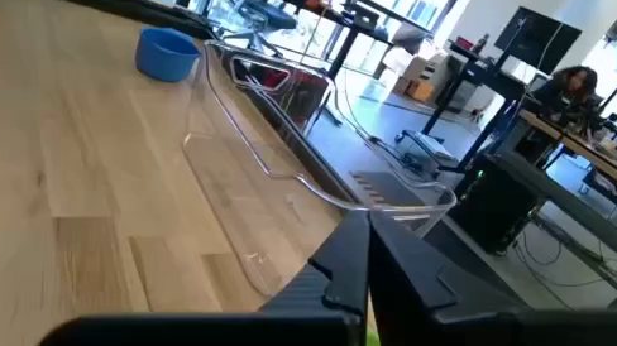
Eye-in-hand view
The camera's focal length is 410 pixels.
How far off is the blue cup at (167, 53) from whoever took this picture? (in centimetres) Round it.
51 cm
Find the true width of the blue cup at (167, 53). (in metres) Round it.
0.07 m
